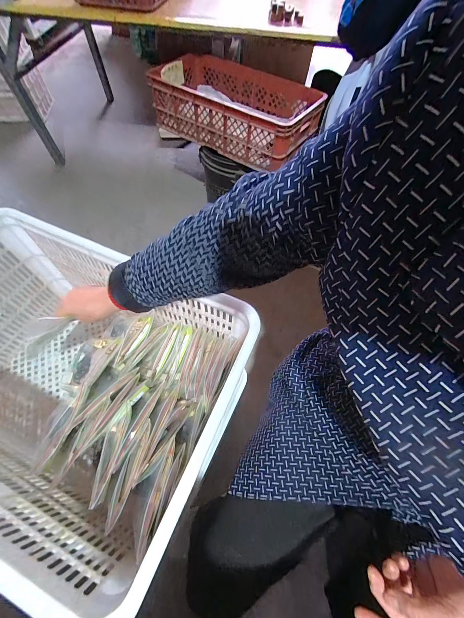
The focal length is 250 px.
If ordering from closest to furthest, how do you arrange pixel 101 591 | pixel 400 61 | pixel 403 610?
1. pixel 400 61
2. pixel 403 610
3. pixel 101 591

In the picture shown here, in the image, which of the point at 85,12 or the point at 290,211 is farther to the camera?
the point at 85,12

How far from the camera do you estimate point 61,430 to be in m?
0.47

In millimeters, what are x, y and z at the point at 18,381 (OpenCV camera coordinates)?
(-540, 183, 630)

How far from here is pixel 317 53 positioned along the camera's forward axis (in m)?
1.66

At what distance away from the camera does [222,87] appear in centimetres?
108.6

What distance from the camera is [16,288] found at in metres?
0.60

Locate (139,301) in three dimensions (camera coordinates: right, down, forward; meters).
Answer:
(-0.147, -0.012, 0.395)

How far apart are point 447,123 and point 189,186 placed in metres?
1.65

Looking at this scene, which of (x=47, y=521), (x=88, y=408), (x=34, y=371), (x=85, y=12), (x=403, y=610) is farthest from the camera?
(x=85, y=12)

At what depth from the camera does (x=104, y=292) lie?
1.429 ft

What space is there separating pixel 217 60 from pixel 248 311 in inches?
44.84

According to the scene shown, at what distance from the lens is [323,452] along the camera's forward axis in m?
0.37

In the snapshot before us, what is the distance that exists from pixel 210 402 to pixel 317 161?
38.8cm

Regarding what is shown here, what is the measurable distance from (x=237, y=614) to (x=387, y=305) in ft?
1.54

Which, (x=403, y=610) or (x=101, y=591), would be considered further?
(x=101, y=591)

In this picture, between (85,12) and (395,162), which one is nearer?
(395,162)

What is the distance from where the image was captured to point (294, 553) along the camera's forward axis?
357 millimetres

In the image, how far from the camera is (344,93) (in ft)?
2.95

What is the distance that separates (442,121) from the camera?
12.6 cm

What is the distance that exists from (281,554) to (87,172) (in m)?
1.89

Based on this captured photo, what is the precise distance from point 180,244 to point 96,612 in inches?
16.22

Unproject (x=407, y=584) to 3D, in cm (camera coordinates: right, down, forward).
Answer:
(19.4, 30.6, 27.5)
